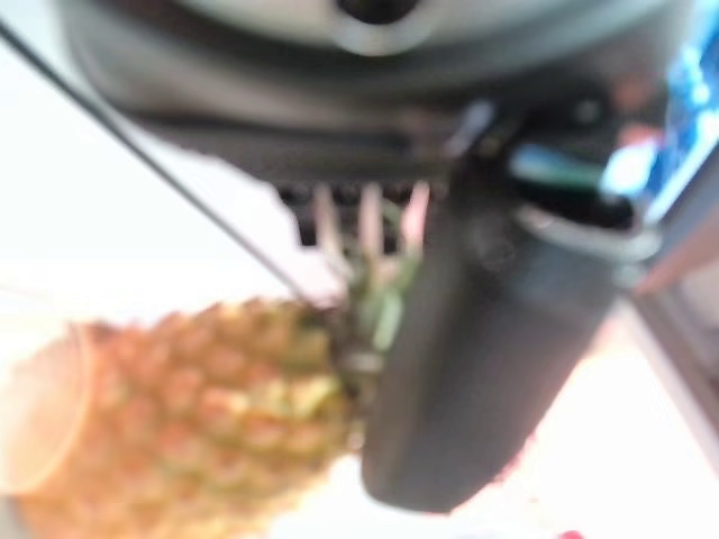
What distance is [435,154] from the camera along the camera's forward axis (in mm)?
59

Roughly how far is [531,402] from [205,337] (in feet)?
0.434

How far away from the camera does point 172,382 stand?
0.455ft

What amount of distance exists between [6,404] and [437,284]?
6.94 inches

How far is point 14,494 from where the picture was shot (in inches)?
4.75

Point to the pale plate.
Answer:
(35, 416)

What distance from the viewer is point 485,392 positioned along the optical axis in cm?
6.9

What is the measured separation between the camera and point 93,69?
0.045 meters

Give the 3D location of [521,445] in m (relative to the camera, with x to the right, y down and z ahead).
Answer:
(0.033, 0.037, 0.078)

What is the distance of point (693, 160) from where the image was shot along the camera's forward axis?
0.656 feet

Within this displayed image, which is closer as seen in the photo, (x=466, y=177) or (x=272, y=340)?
(x=466, y=177)

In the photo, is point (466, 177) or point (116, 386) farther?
point (116, 386)

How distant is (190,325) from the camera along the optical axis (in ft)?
0.502

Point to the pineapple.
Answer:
[179, 416]

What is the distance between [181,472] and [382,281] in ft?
0.350

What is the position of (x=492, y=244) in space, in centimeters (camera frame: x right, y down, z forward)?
(1.9, -0.6, 5.5)

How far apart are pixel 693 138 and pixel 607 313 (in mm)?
212

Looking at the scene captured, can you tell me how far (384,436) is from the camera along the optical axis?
86 millimetres
